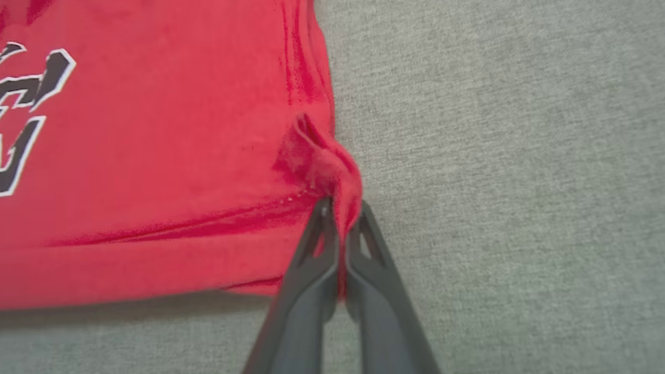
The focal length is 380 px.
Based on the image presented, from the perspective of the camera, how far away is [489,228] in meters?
0.12

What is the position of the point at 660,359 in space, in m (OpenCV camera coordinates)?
(0.086, 0.046, 0.100)

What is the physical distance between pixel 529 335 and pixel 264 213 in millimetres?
92

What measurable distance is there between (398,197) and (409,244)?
0.02 m

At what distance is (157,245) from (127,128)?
0.07 meters

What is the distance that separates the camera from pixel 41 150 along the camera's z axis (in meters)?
0.19

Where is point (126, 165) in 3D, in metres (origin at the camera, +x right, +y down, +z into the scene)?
(-0.091, -0.010, 0.167)

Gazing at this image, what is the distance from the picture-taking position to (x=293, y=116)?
6.03 inches

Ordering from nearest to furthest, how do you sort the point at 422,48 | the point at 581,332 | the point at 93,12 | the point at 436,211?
the point at 581,332 → the point at 436,211 → the point at 422,48 → the point at 93,12

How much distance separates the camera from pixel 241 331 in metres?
0.14

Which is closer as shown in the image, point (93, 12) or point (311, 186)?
point (311, 186)

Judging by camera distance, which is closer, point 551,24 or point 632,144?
point 632,144

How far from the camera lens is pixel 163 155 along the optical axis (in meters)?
0.16

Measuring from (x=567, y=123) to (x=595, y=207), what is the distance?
3.0cm

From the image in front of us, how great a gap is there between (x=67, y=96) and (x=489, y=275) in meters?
0.22

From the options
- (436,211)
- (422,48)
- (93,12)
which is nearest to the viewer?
(436,211)

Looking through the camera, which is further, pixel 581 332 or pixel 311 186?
pixel 311 186

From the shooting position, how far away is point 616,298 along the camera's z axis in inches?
4.23

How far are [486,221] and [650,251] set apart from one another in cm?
4.5

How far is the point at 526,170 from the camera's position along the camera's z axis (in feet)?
0.41

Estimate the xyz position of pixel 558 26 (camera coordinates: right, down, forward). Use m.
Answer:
(0.086, -0.060, 0.141)

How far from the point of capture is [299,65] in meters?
0.16

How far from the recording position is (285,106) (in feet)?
0.52
